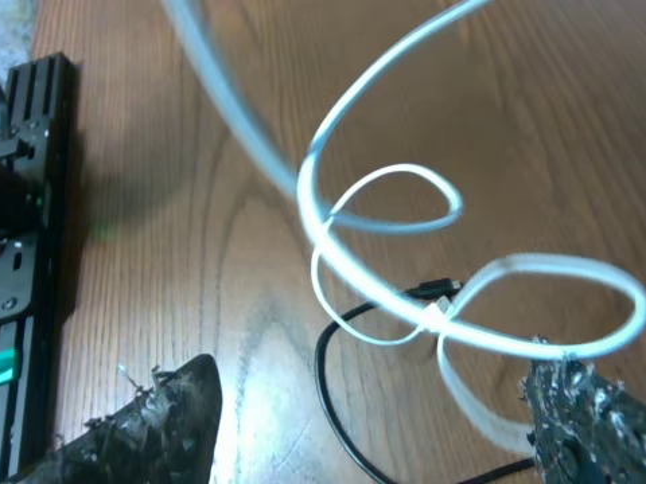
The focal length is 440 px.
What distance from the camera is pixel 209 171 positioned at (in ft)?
1.276

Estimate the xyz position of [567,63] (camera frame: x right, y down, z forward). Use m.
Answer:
(0.204, -0.149, 0.344)

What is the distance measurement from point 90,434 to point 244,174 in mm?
324

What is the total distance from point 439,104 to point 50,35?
47.9cm

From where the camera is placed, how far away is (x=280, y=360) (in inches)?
11.74

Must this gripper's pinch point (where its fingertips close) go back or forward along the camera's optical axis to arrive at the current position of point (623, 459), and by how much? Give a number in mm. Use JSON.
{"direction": "back", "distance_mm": 38}

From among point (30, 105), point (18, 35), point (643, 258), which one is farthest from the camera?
point (18, 35)

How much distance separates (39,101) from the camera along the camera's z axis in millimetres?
454

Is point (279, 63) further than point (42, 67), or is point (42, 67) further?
point (42, 67)

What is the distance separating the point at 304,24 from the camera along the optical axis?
0.443 m

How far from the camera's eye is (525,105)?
1.105 feet

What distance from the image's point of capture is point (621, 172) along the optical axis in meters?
0.292

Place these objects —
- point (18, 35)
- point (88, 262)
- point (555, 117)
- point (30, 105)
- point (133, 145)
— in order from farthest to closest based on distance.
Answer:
point (18, 35), point (30, 105), point (133, 145), point (88, 262), point (555, 117)

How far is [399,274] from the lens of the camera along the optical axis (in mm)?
303

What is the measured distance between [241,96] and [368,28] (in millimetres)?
138

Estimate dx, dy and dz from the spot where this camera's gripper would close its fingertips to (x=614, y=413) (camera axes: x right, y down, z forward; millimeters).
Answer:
(37, -8, -31)

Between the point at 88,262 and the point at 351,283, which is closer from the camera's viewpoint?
the point at 351,283

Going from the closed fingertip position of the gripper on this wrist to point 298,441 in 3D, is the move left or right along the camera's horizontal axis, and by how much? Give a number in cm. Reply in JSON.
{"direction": "left", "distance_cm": 2.3}

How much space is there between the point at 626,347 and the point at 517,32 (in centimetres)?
28.0

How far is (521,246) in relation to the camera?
0.288 metres

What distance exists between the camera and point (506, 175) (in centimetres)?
31.4

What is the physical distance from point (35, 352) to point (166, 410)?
321mm

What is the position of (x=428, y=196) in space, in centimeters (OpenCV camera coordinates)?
(8.0, -3.4, 32.3)

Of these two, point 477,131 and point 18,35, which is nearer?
point 477,131

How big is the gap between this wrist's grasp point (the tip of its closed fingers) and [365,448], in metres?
0.190

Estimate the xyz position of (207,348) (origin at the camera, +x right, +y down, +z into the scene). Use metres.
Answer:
(-0.080, 0.075, 0.316)

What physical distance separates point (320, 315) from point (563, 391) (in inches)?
9.31
